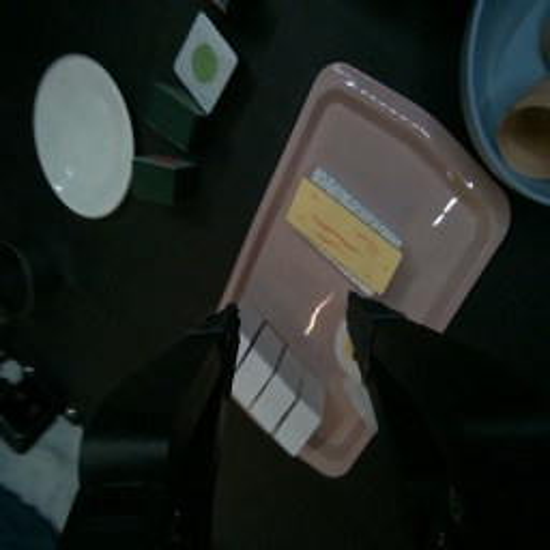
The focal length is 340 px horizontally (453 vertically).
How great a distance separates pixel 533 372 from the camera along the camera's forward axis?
0.244 metres

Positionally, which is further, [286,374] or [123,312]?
[123,312]

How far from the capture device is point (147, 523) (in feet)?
0.222

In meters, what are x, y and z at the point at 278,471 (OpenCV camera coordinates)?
(0.001, 0.142, 0.321)

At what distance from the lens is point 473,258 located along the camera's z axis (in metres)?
0.230

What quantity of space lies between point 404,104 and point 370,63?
3.4 centimetres

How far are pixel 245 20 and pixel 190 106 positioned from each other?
0.215 feet

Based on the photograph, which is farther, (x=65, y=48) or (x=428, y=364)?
(x=65, y=48)

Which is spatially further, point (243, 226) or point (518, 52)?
point (243, 226)

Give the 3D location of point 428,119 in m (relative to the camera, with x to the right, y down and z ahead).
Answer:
(0.103, -0.079, 0.228)

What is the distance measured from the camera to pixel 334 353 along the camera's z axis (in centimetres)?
28.1

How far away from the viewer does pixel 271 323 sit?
0.290m

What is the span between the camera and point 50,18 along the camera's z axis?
1.003 feet

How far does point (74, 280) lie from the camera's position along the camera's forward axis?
13.94 inches

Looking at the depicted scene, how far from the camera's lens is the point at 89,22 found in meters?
0.297

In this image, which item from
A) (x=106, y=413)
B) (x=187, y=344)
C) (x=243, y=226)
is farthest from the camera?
(x=243, y=226)

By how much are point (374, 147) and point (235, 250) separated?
0.424 feet

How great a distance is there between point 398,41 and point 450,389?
0.695 ft

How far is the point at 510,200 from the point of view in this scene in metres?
0.229

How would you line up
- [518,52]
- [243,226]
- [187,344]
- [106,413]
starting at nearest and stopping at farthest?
[106,413] → [187,344] → [518,52] → [243,226]

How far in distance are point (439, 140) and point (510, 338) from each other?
0.121m

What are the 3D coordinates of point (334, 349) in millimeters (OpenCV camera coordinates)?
(47, 47, 280)

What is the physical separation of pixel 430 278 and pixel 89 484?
0.237m
